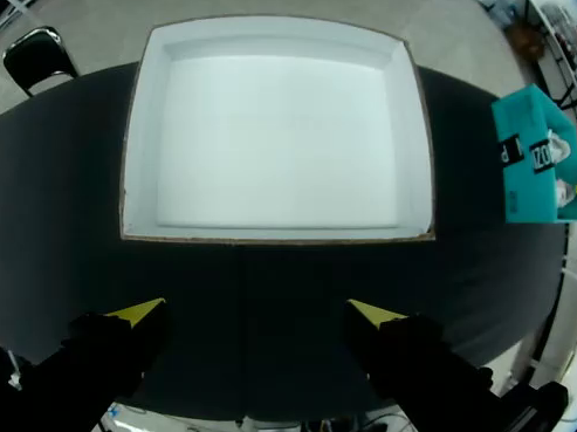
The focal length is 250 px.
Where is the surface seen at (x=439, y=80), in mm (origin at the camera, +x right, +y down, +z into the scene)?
(324, -275, 387)

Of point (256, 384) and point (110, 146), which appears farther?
point (256, 384)

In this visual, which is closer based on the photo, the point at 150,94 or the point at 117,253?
the point at 150,94

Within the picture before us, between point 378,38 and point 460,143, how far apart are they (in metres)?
0.265

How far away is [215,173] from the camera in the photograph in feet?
1.104

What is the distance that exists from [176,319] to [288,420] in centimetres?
30.2

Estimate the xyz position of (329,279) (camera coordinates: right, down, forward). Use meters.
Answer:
(0.063, 0.095, 0.361)

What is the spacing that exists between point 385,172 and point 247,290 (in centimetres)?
27.9

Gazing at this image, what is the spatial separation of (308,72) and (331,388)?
0.546 m

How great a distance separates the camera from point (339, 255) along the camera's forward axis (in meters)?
0.362

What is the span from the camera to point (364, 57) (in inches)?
13.36

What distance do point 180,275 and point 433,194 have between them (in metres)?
0.369

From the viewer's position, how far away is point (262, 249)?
34.9 cm

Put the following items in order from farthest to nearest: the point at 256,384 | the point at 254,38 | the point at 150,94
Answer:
the point at 256,384 > the point at 254,38 > the point at 150,94

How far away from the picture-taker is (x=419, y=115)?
0.284m

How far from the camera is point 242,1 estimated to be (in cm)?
42.6

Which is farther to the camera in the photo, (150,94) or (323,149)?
(323,149)

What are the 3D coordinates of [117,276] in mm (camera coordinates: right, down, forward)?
(-273, 102, 322)

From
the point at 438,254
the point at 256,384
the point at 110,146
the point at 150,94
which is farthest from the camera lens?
the point at 438,254

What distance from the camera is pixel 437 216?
0.383m

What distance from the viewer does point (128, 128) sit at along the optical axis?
226 mm

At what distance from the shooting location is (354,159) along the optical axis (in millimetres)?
361

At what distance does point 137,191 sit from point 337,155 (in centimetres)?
28.2
